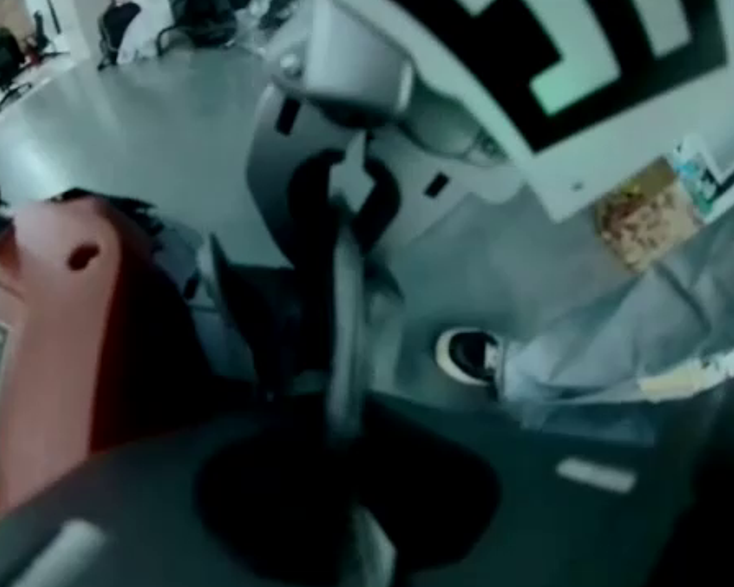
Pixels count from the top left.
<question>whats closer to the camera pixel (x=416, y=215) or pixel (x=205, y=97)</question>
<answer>pixel (x=416, y=215)</answer>
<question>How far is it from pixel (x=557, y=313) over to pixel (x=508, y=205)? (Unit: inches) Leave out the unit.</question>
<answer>16.7</answer>
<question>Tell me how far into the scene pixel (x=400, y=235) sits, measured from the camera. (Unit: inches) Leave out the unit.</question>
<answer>4.5</answer>
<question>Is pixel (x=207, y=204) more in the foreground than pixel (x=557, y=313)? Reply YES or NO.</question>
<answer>YES</answer>
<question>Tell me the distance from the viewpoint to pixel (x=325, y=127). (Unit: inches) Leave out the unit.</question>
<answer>3.2</answer>
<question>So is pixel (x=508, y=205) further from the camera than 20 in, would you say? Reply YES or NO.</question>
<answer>YES</answer>
